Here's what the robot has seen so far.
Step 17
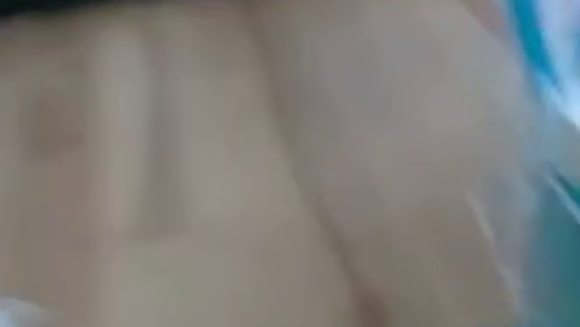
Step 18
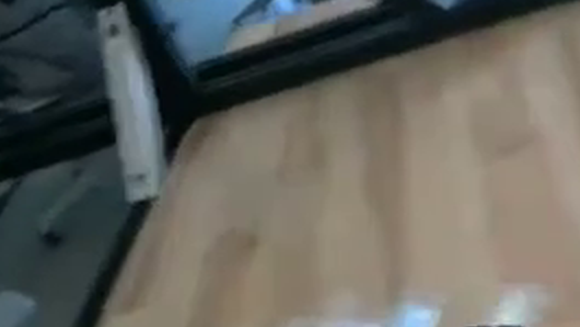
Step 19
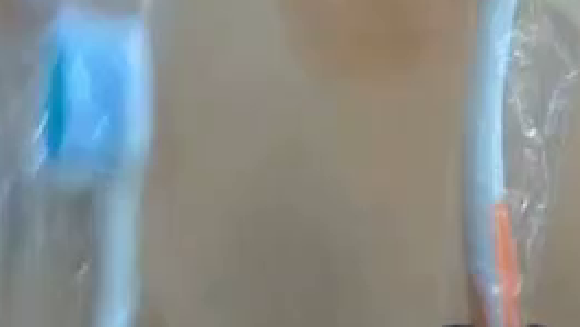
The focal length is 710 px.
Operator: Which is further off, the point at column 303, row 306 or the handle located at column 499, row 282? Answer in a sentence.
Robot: Between the point at column 303, row 306 and the handle located at column 499, row 282, the more distant from the lens is the point at column 303, row 306.
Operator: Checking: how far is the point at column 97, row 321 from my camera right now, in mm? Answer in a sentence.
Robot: In camera coordinates, the point at column 97, row 321 has a depth of 131 mm.
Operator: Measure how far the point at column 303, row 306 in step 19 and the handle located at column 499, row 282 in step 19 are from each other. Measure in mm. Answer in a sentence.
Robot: Taking depth into account, the point at column 303, row 306 in step 19 and the handle located at column 499, row 282 in step 19 are 43 mm apart.
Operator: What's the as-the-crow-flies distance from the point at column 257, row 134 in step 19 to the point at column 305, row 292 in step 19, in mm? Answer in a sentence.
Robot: A straight line from the point at column 257, row 134 in step 19 to the point at column 305, row 292 in step 19 would be 33 mm long.
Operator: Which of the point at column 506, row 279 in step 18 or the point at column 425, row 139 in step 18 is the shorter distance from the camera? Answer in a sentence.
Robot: Of the point at column 506, row 279 in step 18 and the point at column 425, row 139 in step 18, nearest the camera position is the point at column 506, row 279 in step 18.
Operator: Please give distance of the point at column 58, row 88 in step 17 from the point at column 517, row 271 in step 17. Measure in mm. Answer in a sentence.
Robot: The straight-line distance between the point at column 58, row 88 in step 17 and the point at column 517, row 271 in step 17 is 307 mm.
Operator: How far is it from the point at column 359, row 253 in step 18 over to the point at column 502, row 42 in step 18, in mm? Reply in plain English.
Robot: Straight-line distance, the point at column 359, row 253 in step 18 to the point at column 502, row 42 in step 18: 228 mm.
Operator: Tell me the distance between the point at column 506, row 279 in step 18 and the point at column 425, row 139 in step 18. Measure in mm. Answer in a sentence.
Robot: The Euclidean distance from the point at column 506, row 279 in step 18 to the point at column 425, row 139 in step 18 measures 151 mm.
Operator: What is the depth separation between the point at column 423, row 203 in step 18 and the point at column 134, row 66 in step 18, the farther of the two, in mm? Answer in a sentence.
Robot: The extra depth of the point at column 134, row 66 in step 18 over the point at column 423, row 203 in step 18 is 183 mm.
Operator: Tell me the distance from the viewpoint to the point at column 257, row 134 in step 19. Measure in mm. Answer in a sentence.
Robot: From where the picture was taken, the point at column 257, row 134 in step 19 is about 144 mm away.
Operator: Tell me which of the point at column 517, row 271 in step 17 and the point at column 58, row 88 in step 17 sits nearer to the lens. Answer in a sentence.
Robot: Between the point at column 517, row 271 in step 17 and the point at column 58, row 88 in step 17, the one more in the foreground is the point at column 517, row 271 in step 17.
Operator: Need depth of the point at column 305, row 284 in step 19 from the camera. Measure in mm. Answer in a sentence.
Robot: The depth at the point at column 305, row 284 in step 19 is 132 mm.
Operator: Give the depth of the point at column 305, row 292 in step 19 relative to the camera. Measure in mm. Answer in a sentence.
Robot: Judging by eye, the point at column 305, row 292 in step 19 is 132 mm from the camera.
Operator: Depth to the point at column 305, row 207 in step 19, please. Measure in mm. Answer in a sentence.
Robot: The camera is separated from the point at column 305, row 207 in step 19 by 138 mm.
